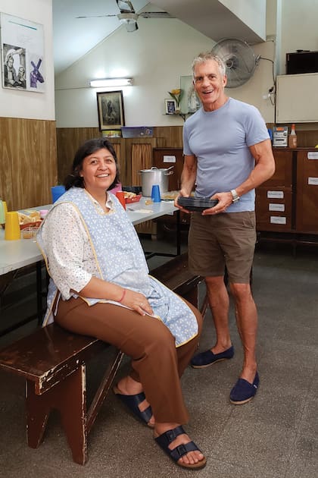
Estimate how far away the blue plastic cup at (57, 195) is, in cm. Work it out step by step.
Endpoints: (54, 186), (54, 203)
Actual span ≈ 10.4 cm
Span in the image = 203 - 186 = 17 px
Focal length ≈ 500 px
Distance = focal length × actual span / span in the image = 500 × 10.4 / 17 = 305.9 cm
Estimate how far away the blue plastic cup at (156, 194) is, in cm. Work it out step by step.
Endpoints: (154, 184), (156, 202)
Actual span ≈ 13.6 cm
Span in the image = √((156 - 154)² + (202 - 184)²) = 18 px
Distance = focal length × actual span / span in the image = 500 × 13.6 / 18 = 377.8 cm
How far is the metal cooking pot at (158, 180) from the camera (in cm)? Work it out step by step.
Endpoints: (139, 173), (173, 173)
Actual span ≈ 27.1 cm
Span in the image = 173 - 139 = 34 px
Distance = focal length × actual span / span in the image = 500 × 27.1 / 34 = 398.5 cm
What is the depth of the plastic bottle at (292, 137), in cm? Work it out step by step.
Endpoints: (292, 124), (292, 148)
Actual span ≈ 25.4 cm
Span in the image = 148 - 124 = 24 px
Distance = focal length × actual span / span in the image = 500 × 25.4 / 24 = 529.2 cm
